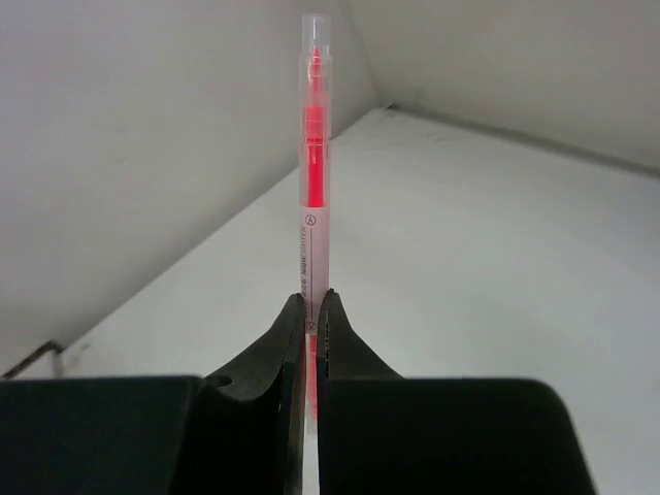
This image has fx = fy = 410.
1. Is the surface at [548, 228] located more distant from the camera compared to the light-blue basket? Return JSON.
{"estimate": null}
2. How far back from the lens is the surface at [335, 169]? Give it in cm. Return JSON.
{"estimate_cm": 68.9}
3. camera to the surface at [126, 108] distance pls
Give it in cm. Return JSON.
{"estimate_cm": 58.7}
